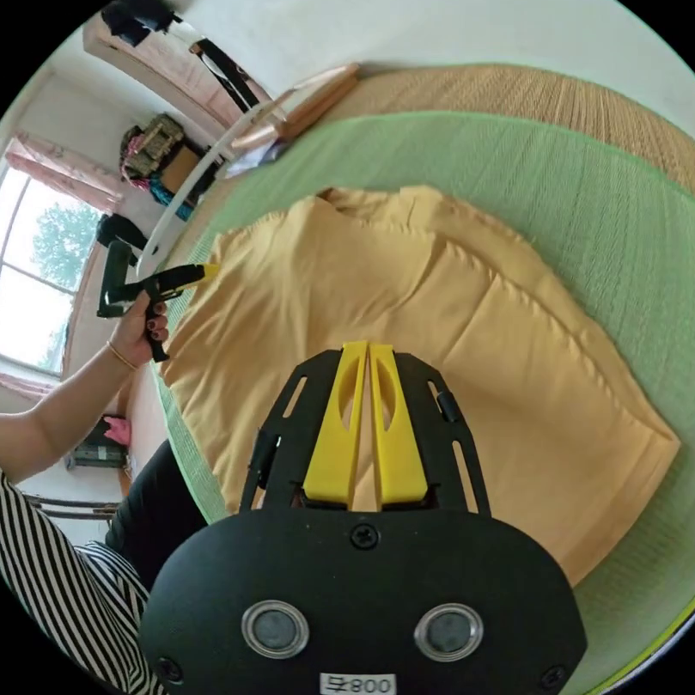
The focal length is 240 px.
> Which of these two is further from the camera: pixel (474, 156), pixel (368, 177)?
Pixel (368, 177)
> Of pixel (563, 323) and pixel (478, 271), which one is farther from the camera?
Pixel (478, 271)
> does pixel (235, 448) exceed 20 centimetres in distance from the camera
Yes
> Depth estimate for pixel (250, 222), please.
Approx. 58.0 centimetres
> What is the Euclidean distance between pixel (368, 177) and pixel (235, 448)?
Approx. 54.4 centimetres
